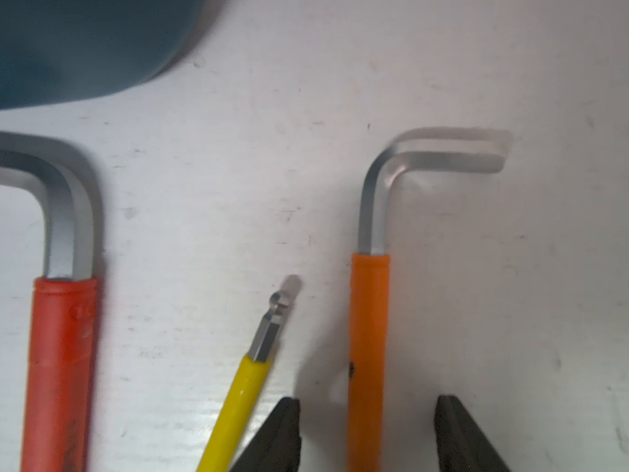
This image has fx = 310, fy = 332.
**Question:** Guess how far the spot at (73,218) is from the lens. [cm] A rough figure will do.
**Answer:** 10cm

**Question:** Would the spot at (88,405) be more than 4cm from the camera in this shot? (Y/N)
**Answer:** Y

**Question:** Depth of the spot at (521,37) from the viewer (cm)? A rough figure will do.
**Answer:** 8cm

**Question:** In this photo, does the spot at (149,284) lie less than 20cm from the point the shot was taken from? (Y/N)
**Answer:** Y

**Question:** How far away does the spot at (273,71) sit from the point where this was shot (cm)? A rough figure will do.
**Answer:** 9cm

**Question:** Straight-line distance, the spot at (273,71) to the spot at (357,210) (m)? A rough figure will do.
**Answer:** 0.05m

